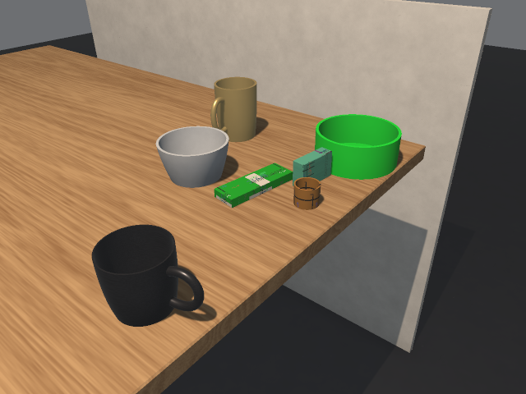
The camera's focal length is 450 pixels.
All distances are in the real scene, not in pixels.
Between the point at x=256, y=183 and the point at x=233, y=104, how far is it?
19 centimeters
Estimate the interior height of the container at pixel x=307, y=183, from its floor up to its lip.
3 centimeters
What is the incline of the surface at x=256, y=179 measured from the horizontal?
0°
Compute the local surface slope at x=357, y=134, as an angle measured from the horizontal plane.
90°
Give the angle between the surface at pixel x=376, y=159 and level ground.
90°
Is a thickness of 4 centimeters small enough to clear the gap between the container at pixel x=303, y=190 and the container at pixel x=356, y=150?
yes
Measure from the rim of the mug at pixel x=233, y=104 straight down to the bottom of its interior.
10 centimeters
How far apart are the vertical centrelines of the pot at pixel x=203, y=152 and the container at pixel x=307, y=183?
19 centimeters
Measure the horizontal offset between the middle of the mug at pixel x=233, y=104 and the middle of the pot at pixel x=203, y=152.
17 centimeters
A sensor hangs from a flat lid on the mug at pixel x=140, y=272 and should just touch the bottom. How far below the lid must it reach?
7 centimeters
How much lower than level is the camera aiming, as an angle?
32°
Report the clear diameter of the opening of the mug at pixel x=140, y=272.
8 centimeters
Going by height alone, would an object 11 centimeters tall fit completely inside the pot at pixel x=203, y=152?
no
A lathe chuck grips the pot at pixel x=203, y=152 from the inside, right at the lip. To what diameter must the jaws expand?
10 centimeters
